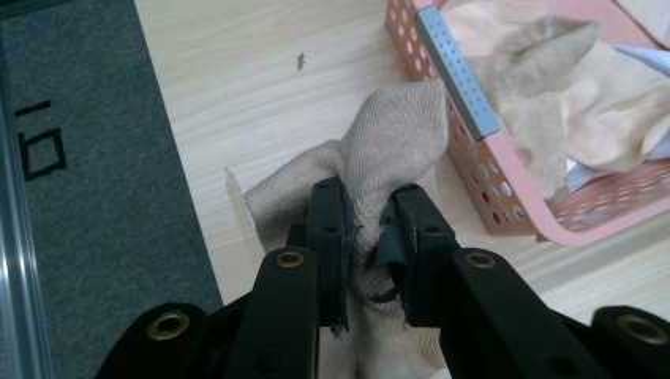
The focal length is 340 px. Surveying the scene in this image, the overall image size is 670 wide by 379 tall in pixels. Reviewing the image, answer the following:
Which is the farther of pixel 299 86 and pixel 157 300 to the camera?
pixel 157 300

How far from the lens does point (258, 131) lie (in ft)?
0.864

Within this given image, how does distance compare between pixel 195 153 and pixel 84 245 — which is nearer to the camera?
pixel 195 153

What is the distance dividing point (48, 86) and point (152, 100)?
12.50 inches

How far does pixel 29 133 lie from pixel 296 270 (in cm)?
124.5

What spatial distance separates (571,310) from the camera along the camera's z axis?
23.8 centimetres

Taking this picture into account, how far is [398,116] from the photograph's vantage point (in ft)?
0.349

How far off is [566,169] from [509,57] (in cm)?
8.7

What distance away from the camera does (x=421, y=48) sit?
0.229 meters

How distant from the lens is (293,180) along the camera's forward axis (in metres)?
0.128

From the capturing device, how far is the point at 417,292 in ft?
0.263

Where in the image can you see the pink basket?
(506, 190)

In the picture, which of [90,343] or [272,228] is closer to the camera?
[272,228]

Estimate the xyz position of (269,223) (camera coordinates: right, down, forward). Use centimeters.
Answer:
(-2.5, 1.3, 13.1)

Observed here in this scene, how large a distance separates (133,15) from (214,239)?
109.0cm

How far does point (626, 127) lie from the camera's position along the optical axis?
0.238 metres

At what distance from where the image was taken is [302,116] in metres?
0.266

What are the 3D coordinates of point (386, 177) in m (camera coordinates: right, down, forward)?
(0.015, -0.004, 0.101)
